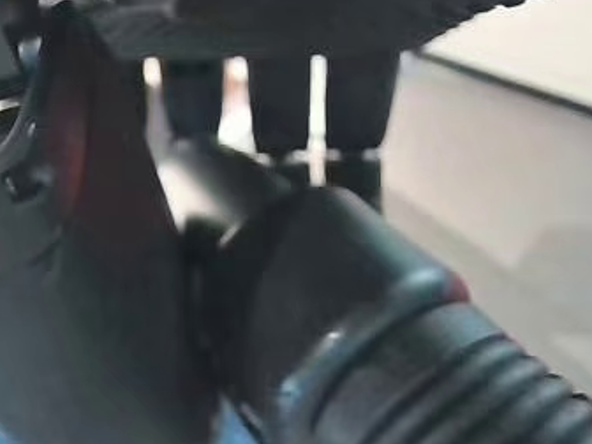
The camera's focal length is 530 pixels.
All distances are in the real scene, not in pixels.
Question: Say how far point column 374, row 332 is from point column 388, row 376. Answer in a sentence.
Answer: Point column 374, row 332 and point column 388, row 376 sit about 0.7 cm from each other.

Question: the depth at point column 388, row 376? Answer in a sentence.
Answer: In this image, the depth of point column 388, row 376 is roughly 8.3 cm.

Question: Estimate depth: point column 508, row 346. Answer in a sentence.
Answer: From the lens, point column 508, row 346 is about 8.3 cm away.

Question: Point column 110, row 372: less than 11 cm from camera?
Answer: yes

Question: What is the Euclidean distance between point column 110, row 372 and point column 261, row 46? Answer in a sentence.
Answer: The real-world distance between point column 110, row 372 and point column 261, row 46 is approximately 6.2 cm.

